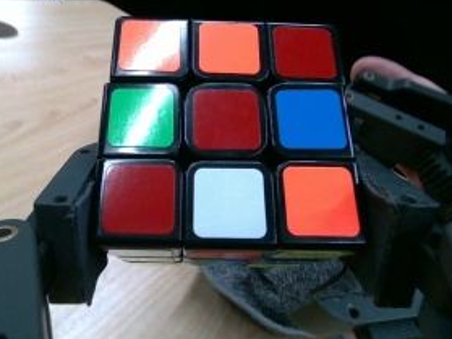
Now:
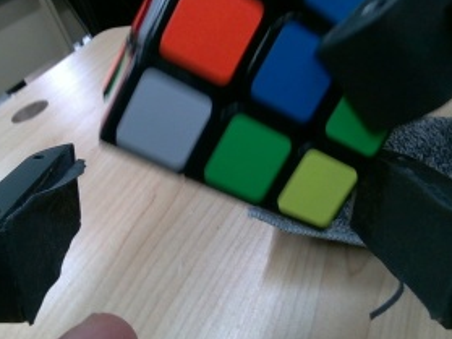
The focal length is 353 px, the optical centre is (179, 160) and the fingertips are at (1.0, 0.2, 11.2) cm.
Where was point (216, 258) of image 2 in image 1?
[140, 277]
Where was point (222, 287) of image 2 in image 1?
[137, 306]
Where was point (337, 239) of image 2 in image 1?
[239, 304]
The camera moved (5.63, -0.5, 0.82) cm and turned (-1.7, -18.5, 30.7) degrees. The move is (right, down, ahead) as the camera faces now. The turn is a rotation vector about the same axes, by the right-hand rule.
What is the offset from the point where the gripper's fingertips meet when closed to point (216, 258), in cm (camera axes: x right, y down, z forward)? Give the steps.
Same point in image 1: (140, 277)
Lens distortion: small
Without the rotation = (140, 277) rotated by (1.7, 18.5, -30.7) degrees = (315, 244)
Parallax in x = 315 - 216 = 99 px
Pixels from centre = 315 - 179 = 136 px
Depth = (focal length × move right - pixels from centre × move ahead) / parallax = (353 × 5.63 - 136 × 0.82) / 99 = (1987.39 - 111.52) / 99 = 1875.87 / 99 = 18.9 cm
Right of the camera = (x - centre x) × depth / focal length = (216 - 179) × 18.9 / 353 = 2.0 cm
Down from the camera = (y - centre y) × depth / focal length = (258 - 160) × 18.9 / 353 = 5.2 cm
From the fingertips = (right, down, depth) - fingertips = (2.0, 5.2, 18.9) - (1.0, 0.2, 11.2) = (1.0, 5.0, 7.7) cm
Would closing now pinch that exact spot? no
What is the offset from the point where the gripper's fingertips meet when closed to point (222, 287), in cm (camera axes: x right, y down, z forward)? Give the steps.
Same point in image 1: (137, 306)
Lens distortion: small
Without the rotation = (137, 306) rotated by (1.7, 18.5, -30.7) degrees = (328, 271)
Parallax in x = 328 - 222 = 106 px
Pixels from centre = 328 - 179 = 149 px
Depth = (focal length × move right - pixels from centre × move ahead) / parallax = (353 × 5.63 - 149 × 0.82) / 106 = (1987.39 - 122.18) / 106 = 1865.21 / 106 = 17.6 cm
Right of the camera = (x - centre x) × depth / focal length = (222 - 179) × 17.6 / 353 = 2.1 cm
Down from the camera = (y - centre y) × depth / focal length = (287 - 160) × 17.6 / 353 = 6.3 cm
From the fingertips = (right, down, depth) - fingertips = (2.1, 6.3, 17.6) - (1.0, 0.2, 11.2) = (1.1, 6.1, 6.4) cm
Would closing now pinch that exact spot? no
